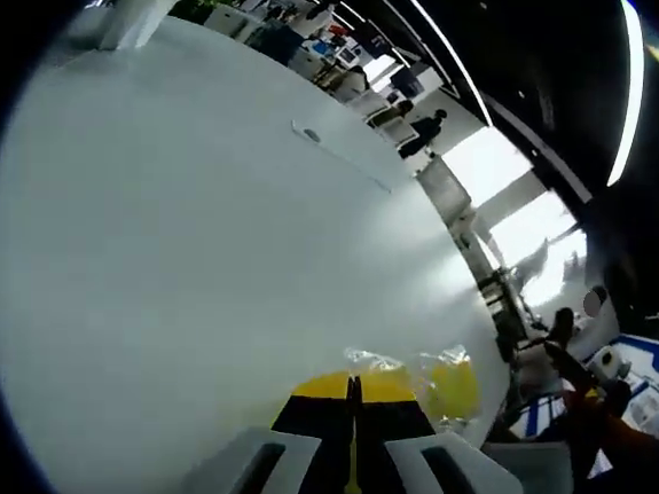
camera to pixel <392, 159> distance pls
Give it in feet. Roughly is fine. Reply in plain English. Measured from the camera, pixel <392, 159> is 3 feet away.
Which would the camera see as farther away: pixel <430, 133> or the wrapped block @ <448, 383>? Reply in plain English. From the camera's viewpoint, the farther of pixel <430, 133> and the wrapped block @ <448, 383> is pixel <430, 133>.
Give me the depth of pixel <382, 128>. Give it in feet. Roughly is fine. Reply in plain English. The camera is separated from pixel <382, 128> by 9 feet.
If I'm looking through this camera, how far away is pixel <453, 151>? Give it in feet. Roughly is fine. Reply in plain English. The distance from the camera to pixel <453, 151> is 15 feet.
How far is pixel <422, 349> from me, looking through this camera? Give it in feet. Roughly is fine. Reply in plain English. Relative to the camera, pixel <422, 349> sits at a depth of 1 foot.
